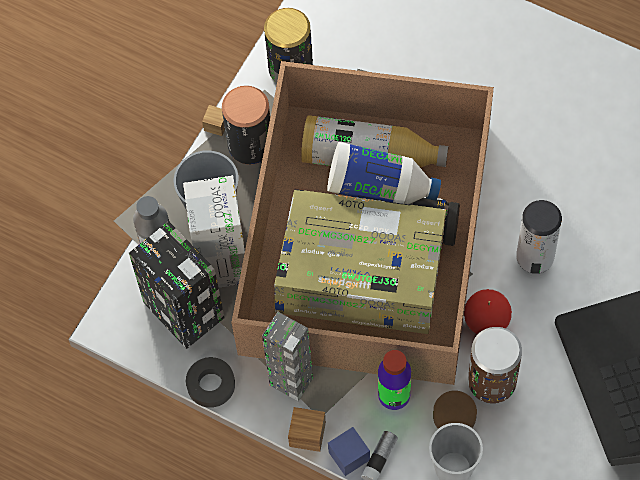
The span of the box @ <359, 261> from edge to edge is 0.21 m.
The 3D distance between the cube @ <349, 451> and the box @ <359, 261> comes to 0.25 m.
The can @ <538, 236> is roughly 0.05 m across.
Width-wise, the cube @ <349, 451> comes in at 0.05 m.
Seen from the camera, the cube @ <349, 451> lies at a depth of 2.50 m.
